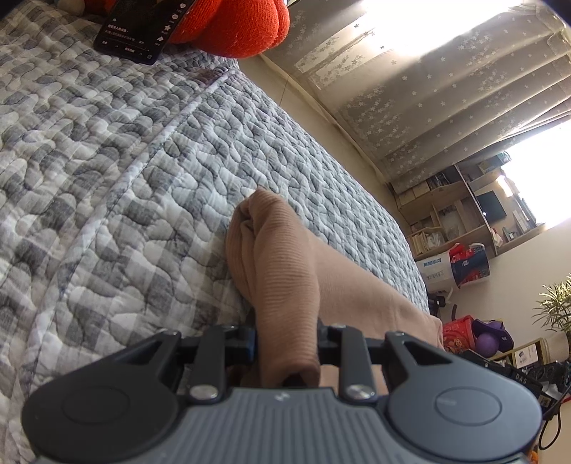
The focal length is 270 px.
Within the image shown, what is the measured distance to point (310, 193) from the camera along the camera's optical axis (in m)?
0.301

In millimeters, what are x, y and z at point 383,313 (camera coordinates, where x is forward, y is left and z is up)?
(241, -99, -60)

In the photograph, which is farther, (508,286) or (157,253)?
(508,286)

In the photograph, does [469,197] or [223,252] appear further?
[469,197]

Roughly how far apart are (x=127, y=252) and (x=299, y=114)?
1658 millimetres

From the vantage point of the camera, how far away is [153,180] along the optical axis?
0.507 ft

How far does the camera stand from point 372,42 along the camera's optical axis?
133.3 cm

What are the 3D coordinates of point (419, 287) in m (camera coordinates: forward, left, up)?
(0.498, -0.287, -0.075)

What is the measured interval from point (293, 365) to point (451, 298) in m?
2.116

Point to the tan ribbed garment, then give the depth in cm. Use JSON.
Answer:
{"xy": [285, 271], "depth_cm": 12.5}

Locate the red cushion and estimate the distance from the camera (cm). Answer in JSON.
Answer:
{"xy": [232, 25], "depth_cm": 22.3}

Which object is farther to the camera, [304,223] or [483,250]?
[483,250]

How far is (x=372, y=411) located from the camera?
0.167ft

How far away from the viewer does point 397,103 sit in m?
1.662

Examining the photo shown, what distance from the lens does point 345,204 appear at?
1.177ft

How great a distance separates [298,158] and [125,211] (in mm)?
222

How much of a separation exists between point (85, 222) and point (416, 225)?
2636mm

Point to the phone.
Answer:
(139, 32)

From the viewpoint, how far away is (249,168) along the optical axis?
23.7 cm

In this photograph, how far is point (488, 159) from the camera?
191.8 centimetres
